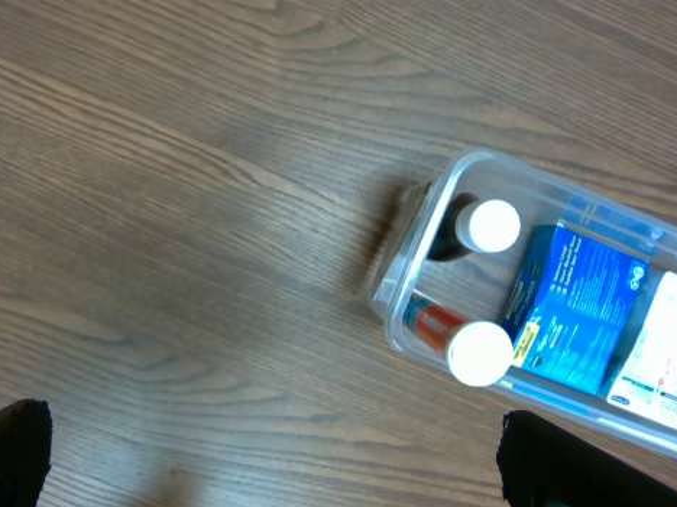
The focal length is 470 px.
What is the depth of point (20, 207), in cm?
35.5
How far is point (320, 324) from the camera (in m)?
0.38
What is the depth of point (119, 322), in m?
0.37
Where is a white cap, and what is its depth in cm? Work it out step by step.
Location: (489, 217)
Endpoints: (456, 226), (520, 226)
Apparent size = 520 - 456 = 64 px
Actual size ≈ 3.4 cm
Distance from the camera = focal length × actual size / apparent size = 470 × 3.4 / 64 = 25.0 cm
